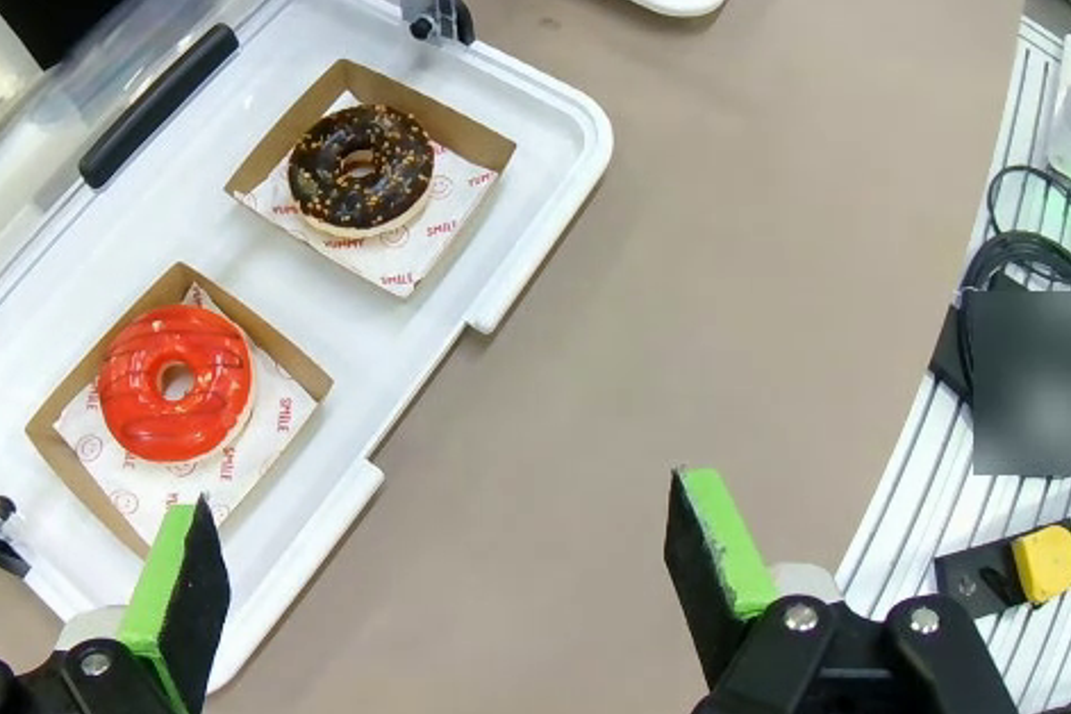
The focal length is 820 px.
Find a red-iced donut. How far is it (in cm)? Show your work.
Pixel: (160, 428)
Opposite edges: (176, 305), (176, 460)
Span in pixels = 460 - 305 = 155 px
Physical span ≈ 9.0 cm
Distance from the camera = focal length * physical span / span in pixels = 820 * 9.0 / 155 = 47.6 cm
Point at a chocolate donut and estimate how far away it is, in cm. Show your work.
Pixel: (362, 167)
Opposite edges: (289, 170), (433, 170)
Span in pixels = 433 - 289 = 144 px
Physical span ≈ 9.1 cm
Distance from the camera = focal length * physical span / span in pixels = 820 * 9.1 / 144 = 51.8 cm
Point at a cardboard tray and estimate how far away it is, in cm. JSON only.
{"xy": [180, 276], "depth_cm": 48.6}
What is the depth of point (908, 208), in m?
0.521
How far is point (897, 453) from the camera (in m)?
0.584
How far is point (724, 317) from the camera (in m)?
0.493
